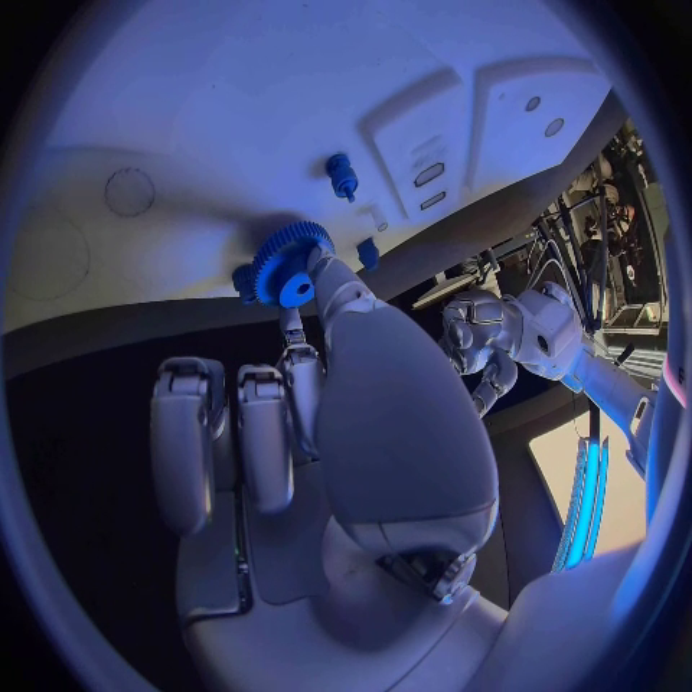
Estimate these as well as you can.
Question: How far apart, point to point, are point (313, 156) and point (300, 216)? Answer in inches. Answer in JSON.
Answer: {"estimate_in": 1.7}

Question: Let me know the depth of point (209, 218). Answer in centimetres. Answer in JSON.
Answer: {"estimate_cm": 8.3}

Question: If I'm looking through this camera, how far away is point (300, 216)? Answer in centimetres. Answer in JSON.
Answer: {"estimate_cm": 12.0}

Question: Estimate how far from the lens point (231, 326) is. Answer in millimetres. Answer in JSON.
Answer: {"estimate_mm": 279}

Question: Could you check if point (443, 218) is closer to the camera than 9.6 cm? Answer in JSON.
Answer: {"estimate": false}

